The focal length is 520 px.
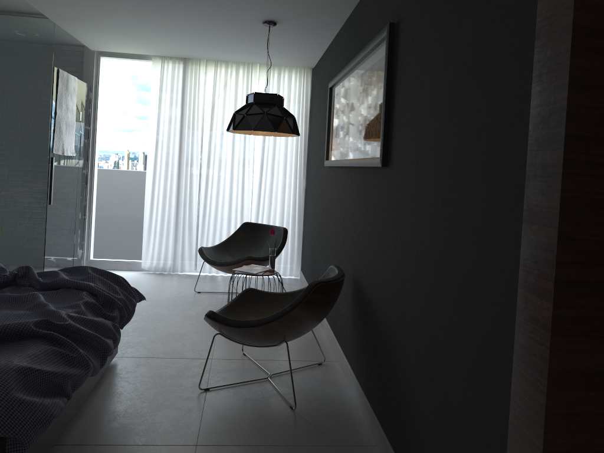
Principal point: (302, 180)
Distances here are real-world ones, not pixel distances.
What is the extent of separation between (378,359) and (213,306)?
249cm

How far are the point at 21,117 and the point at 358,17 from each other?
10.5ft

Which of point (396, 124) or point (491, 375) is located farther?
point (396, 124)

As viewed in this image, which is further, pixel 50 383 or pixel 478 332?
pixel 50 383

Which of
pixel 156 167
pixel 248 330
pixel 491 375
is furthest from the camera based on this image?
pixel 156 167

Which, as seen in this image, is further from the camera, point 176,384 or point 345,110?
point 345,110

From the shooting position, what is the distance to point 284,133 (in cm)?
450

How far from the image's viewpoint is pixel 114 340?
2.63 m

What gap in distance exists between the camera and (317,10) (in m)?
3.86

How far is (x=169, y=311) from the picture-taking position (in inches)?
177

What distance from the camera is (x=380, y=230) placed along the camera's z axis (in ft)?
8.86

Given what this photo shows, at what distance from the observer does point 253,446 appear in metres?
2.42

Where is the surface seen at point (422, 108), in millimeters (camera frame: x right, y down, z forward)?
(496, -293, 2143)

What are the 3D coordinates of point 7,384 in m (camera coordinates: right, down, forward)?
(-1.04, 0.72, 1.84)

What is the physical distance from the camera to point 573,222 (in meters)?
0.82

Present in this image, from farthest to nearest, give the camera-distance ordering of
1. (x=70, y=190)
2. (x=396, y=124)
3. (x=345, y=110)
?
(x=70, y=190)
(x=345, y=110)
(x=396, y=124)

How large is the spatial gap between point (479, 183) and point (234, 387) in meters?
2.11

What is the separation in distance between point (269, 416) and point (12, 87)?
3802mm

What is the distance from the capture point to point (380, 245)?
267 cm

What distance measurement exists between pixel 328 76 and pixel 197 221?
239 centimetres

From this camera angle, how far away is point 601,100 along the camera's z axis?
0.82m

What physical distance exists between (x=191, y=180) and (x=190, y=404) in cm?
349

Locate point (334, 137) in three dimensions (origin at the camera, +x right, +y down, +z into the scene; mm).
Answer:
(267, -345, 4251)
